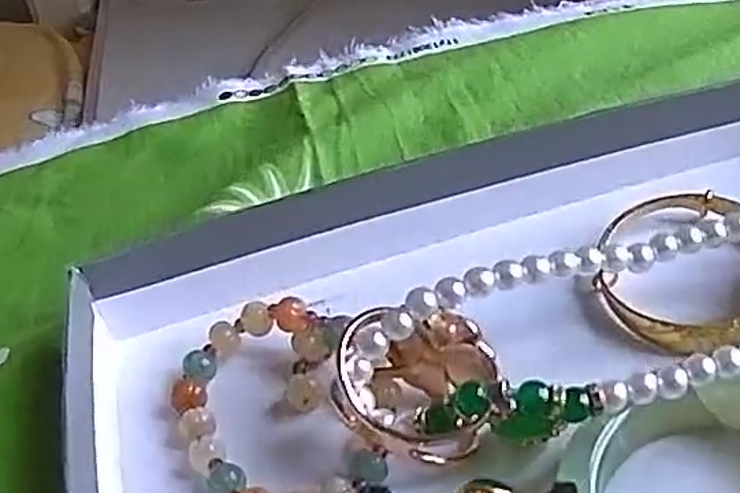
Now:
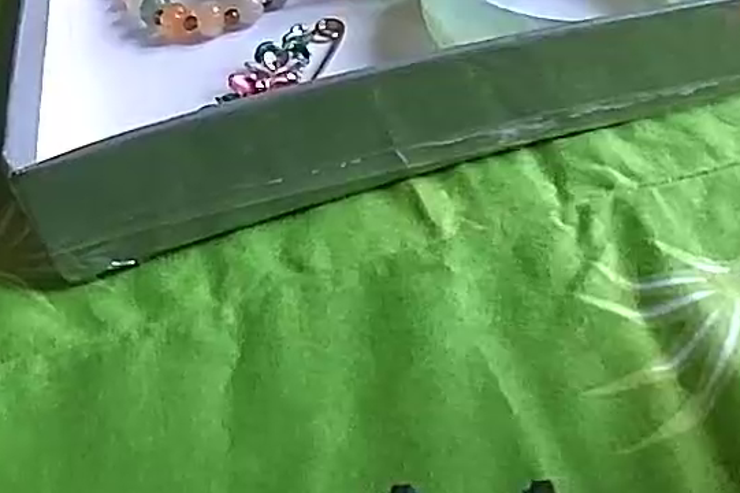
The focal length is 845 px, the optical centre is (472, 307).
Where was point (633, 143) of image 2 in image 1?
out of view
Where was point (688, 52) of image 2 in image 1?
out of view
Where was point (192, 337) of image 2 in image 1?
out of view
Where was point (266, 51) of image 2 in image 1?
out of view
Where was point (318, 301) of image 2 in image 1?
out of view
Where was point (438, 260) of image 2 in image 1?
out of view
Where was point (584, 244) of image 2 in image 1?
out of view
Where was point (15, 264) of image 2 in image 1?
out of view
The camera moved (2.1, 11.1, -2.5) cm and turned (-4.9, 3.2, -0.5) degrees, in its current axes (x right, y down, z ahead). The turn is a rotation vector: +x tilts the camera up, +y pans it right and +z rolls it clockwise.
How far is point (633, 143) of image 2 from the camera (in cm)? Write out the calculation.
Match in image 1: out of view, so can't triangulate
Depth by eye ≈ 18.7 cm
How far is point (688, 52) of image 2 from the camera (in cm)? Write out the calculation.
Match in image 1: out of view, so can't triangulate
Depth by eye ≈ 18.3 cm
